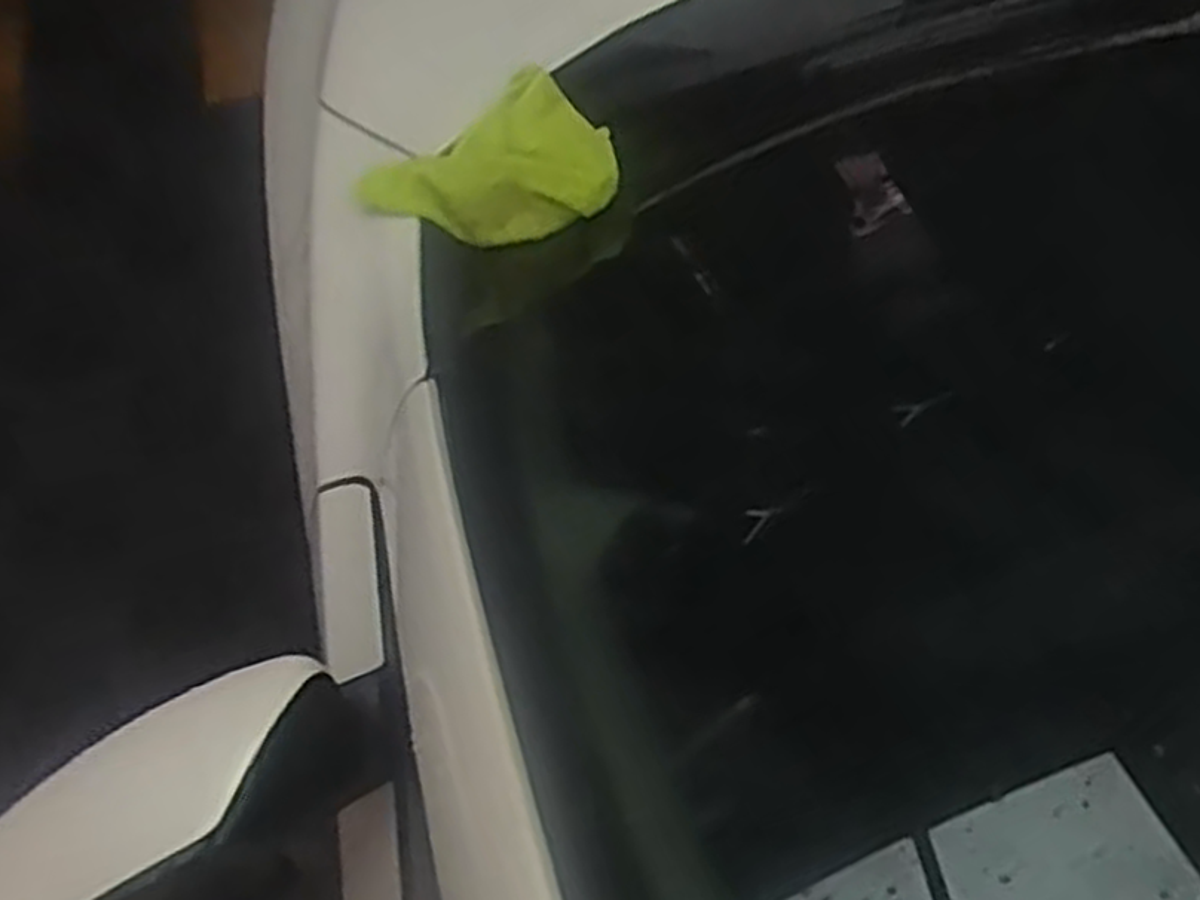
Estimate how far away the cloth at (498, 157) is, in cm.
89.3
